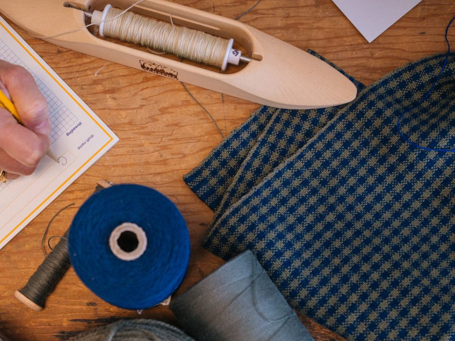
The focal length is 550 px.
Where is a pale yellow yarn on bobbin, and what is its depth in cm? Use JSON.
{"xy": [166, 37], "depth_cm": 40.2}
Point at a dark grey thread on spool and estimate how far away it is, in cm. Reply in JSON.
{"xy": [49, 266], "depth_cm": 39.9}
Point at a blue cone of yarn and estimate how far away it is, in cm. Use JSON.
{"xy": [141, 269], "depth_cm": 32.6}
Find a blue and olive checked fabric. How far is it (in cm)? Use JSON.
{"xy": [378, 215], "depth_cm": 41.4}
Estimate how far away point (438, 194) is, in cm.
41.3
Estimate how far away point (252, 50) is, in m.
0.40
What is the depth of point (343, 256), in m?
0.41
